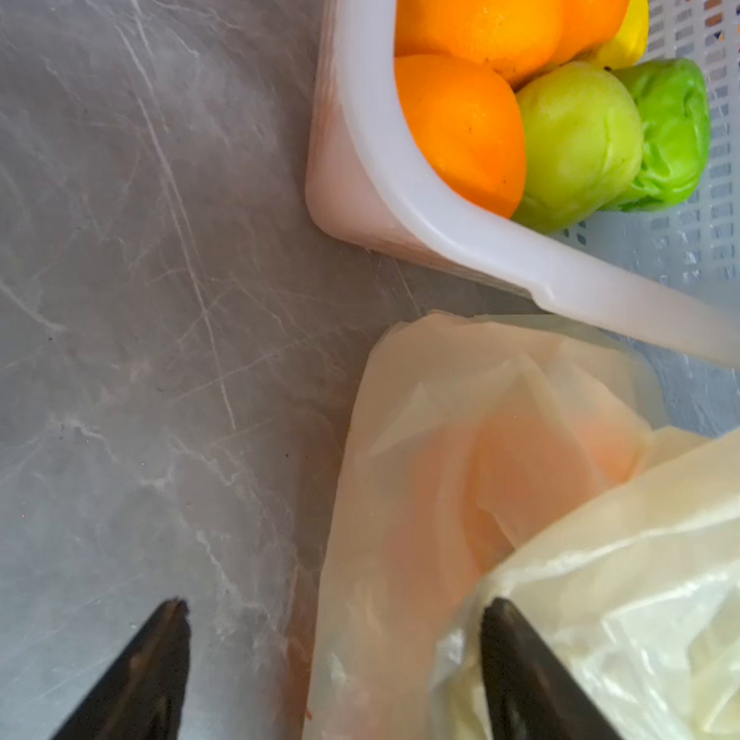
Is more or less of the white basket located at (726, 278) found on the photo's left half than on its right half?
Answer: less
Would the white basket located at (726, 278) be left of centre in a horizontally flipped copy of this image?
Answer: yes
